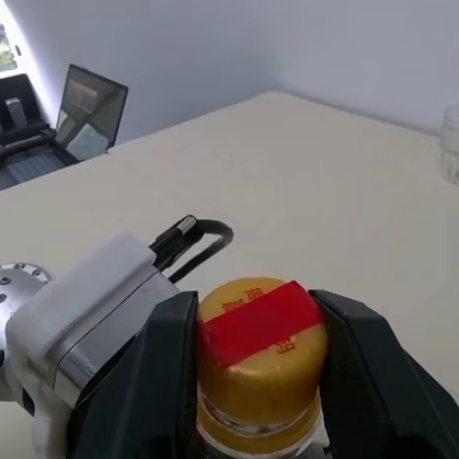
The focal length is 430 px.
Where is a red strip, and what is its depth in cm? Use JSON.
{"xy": [264, 322], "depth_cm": 8.7}
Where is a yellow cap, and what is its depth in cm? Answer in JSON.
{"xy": [266, 389], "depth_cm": 8.0}
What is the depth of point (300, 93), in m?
0.88
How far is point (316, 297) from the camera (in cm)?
9.5
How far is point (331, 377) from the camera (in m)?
0.08
